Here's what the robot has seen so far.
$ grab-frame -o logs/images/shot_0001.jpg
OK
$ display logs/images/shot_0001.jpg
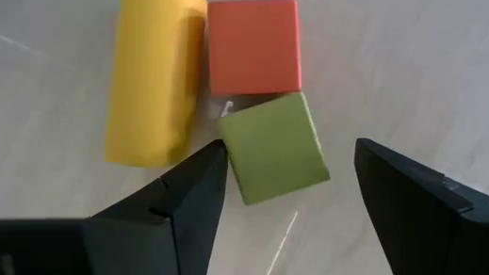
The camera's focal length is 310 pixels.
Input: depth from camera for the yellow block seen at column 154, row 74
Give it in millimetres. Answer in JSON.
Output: {"answer_mm": 97}
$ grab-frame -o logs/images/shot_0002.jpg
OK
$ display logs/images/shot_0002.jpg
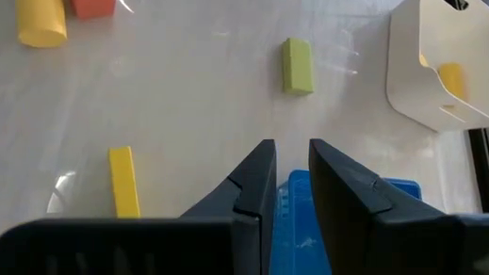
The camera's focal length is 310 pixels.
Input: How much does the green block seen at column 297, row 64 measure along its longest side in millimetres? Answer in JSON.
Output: {"answer_mm": 65}
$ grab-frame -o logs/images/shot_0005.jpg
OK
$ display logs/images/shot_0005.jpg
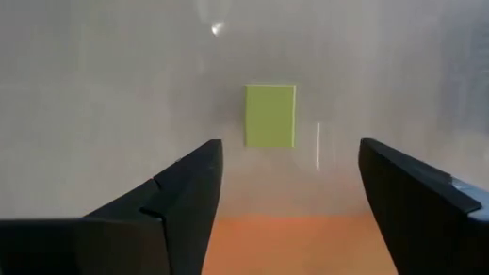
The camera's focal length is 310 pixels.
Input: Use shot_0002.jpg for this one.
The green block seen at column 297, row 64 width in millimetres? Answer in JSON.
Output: {"answer_mm": 34}
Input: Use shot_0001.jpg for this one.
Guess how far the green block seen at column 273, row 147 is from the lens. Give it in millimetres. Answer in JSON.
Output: {"answer_mm": 95}
